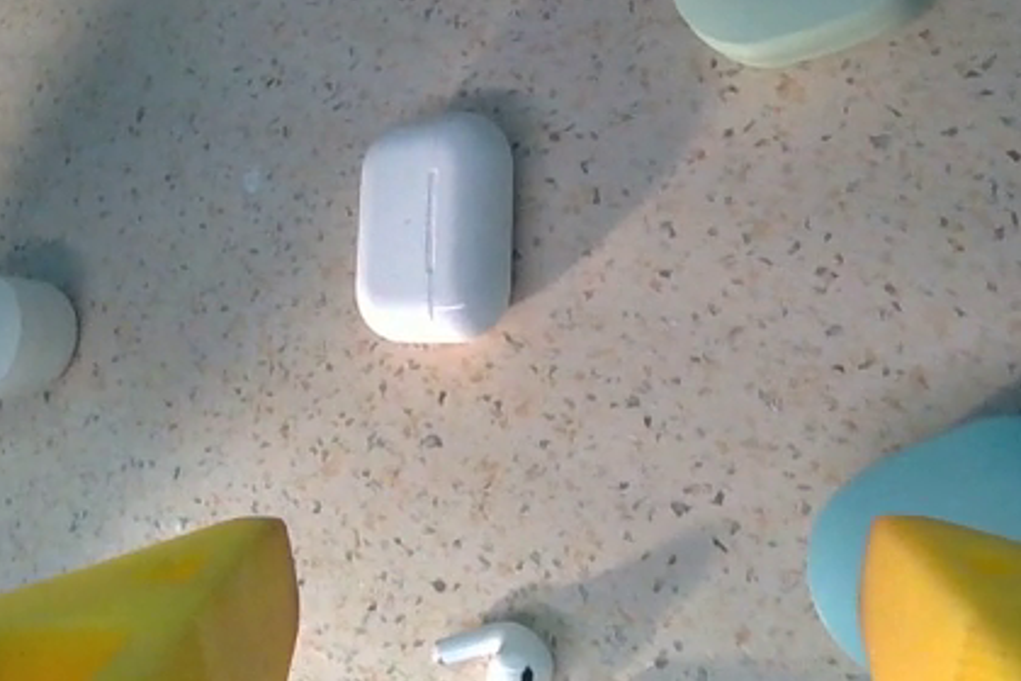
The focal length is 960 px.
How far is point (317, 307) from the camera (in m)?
0.28
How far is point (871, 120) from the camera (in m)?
0.21
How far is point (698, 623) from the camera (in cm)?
21.4
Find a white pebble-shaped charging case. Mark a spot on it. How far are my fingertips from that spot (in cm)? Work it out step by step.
Where the fingertips would meet: at (576, 567), depth ≈ 9.3 cm
White pebble-shaped charging case: at (438, 181), depth ≈ 24.0 cm
Forward = object depth - fingertip depth = 24.0 - 9.3 = 14.7 cm
Right of the fingertips ≈ -3.3 cm
Down from the fingertips ≈ -4.3 cm
Total distance = sqrt(forward^2 + right^2 + down^2) = sqrt(14.7^2 + (-3.3)^2 + (-4.3)^2) = 15.7 cm
